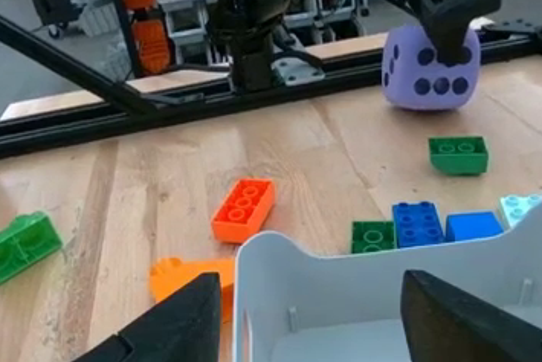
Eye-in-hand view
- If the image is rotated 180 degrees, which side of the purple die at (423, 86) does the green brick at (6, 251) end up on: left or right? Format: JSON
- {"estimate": "right"}
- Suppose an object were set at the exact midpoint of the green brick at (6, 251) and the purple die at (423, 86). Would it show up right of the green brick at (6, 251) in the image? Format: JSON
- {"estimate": "yes"}
